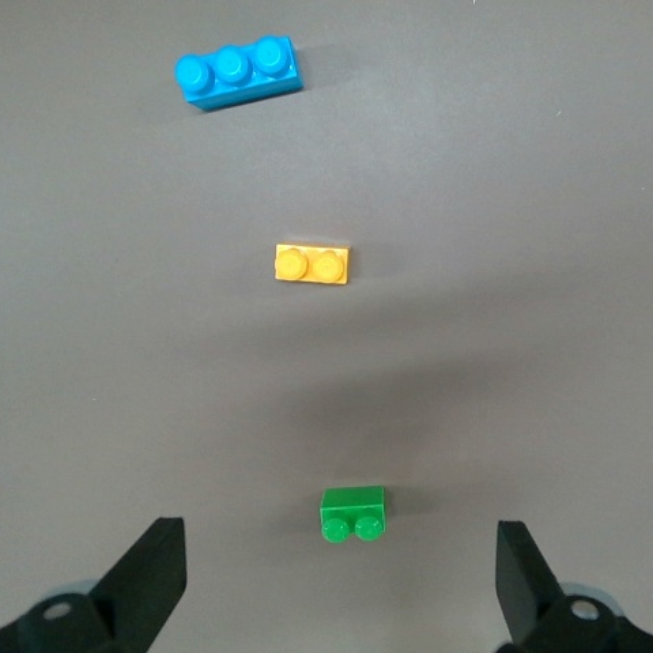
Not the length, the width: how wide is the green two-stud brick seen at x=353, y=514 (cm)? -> 6.4 cm
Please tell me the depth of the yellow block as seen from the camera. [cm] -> 46.0 cm
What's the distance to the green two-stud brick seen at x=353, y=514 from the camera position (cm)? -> 51.4 cm
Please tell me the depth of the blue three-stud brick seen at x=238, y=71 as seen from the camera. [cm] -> 40.9 cm
